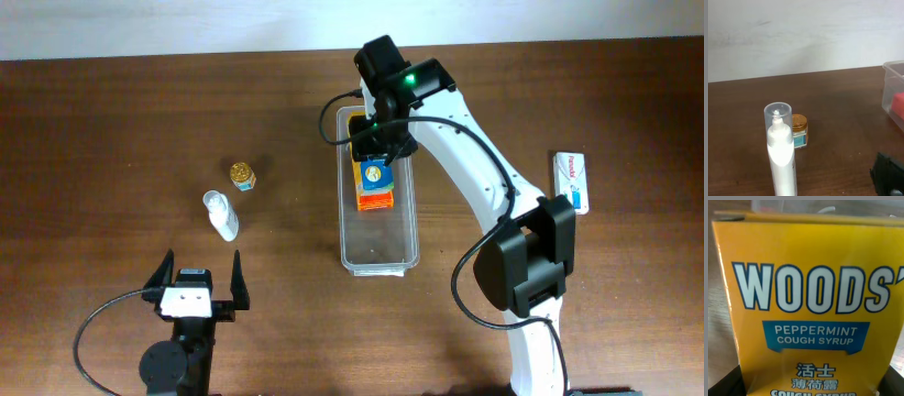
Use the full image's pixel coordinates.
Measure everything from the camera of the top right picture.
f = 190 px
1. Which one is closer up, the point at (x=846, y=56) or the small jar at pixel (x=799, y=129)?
the small jar at pixel (x=799, y=129)
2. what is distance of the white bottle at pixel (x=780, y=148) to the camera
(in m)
0.192 m
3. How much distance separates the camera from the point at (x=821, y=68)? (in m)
0.641 m
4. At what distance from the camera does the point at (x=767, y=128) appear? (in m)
0.194 m
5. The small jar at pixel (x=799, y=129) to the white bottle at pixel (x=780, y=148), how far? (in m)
0.121 m
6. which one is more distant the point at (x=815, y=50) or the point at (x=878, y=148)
the point at (x=815, y=50)
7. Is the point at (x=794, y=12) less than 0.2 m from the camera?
no
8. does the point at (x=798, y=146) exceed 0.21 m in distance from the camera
yes
